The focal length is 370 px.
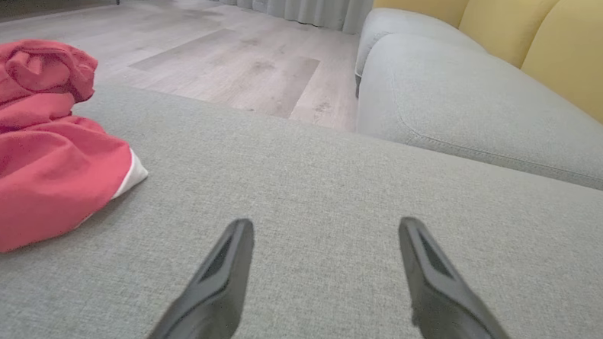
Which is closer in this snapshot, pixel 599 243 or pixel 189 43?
pixel 599 243

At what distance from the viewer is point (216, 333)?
0.07 metres

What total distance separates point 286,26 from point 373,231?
316.5 centimetres

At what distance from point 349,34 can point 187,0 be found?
4.668 feet

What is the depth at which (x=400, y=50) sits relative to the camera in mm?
1145

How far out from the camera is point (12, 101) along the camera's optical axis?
257mm

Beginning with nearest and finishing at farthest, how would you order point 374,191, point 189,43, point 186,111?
point 374,191 → point 186,111 → point 189,43

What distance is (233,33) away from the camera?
8.444 ft

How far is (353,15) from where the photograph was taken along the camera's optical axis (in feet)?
11.37

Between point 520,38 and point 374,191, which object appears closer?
point 374,191

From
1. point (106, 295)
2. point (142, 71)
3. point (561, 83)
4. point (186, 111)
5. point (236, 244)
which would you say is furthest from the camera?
point (142, 71)

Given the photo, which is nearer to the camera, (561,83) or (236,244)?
(236,244)

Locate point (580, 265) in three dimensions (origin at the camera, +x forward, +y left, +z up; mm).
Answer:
(260, -210, -72)

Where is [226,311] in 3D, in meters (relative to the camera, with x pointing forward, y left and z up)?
(0.080, 0.016, -0.031)

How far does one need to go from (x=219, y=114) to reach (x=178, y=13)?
8.899 ft

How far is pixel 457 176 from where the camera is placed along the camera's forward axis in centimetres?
37.2

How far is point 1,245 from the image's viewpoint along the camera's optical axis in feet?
0.64

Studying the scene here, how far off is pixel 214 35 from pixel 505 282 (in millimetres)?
2432

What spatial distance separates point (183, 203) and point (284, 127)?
18.6 centimetres

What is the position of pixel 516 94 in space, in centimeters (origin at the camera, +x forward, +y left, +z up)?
(84.7, -49.9, 17.6)

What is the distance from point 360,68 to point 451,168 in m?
1.45

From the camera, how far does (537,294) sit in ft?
0.74

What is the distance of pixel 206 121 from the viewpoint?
1.308ft
